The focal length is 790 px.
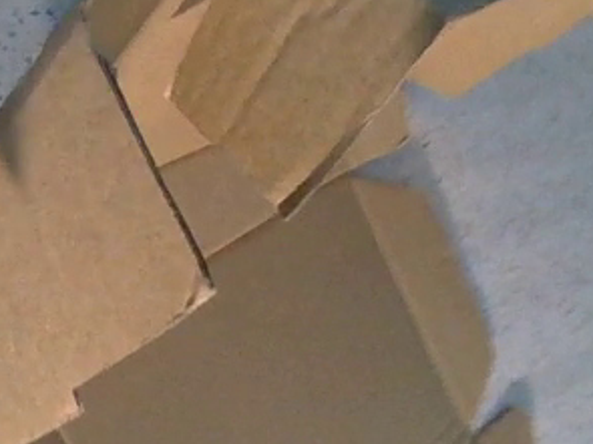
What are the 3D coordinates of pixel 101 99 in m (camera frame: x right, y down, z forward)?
(-0.025, -0.016, 0.099)

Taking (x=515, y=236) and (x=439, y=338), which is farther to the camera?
(x=515, y=236)

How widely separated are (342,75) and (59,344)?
60 mm

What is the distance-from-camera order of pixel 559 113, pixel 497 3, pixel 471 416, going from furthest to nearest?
pixel 559 113 > pixel 471 416 > pixel 497 3

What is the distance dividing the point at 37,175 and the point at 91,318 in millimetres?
22

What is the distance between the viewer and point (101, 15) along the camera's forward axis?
0.343 feet

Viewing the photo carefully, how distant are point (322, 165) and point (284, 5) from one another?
2.6cm

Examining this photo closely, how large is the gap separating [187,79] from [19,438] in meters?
0.070

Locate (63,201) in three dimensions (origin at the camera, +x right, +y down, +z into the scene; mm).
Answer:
(-33, -3, 109)

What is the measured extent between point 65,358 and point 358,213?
26.7cm

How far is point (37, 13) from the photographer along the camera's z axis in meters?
0.309

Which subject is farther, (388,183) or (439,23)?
(388,183)

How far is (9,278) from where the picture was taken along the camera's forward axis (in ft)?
0.397

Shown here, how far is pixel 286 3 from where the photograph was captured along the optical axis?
0.126m

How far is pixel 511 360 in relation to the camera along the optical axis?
415 mm

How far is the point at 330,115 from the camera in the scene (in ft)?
0.405

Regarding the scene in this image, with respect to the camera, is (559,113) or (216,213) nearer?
(216,213)

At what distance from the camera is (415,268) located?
15.41 inches

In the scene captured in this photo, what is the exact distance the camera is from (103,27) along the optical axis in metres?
0.107

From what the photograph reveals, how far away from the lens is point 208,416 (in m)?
0.303

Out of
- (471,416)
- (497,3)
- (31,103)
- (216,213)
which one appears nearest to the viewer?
(31,103)

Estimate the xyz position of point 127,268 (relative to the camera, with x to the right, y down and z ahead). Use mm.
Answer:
(-23, 6, 103)

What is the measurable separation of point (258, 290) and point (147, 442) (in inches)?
3.07
